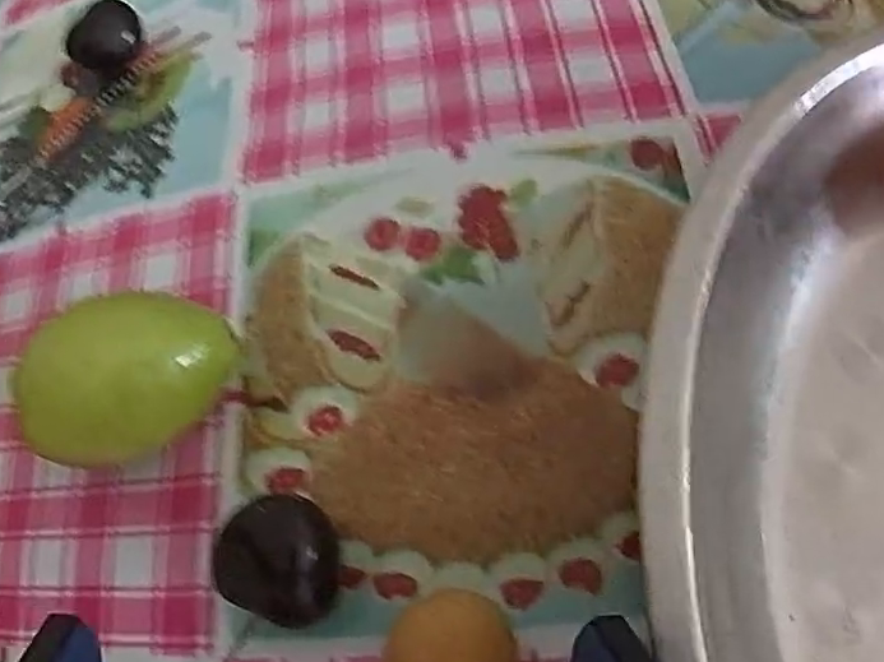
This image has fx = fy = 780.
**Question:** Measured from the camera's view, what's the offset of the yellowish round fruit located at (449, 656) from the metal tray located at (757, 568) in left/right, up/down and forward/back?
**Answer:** Left 0.061 m / down 0.013 m / forward 0.000 m.

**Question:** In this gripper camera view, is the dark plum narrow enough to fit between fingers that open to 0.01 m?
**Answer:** No.

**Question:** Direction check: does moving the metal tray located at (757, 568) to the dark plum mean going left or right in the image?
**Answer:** Left.

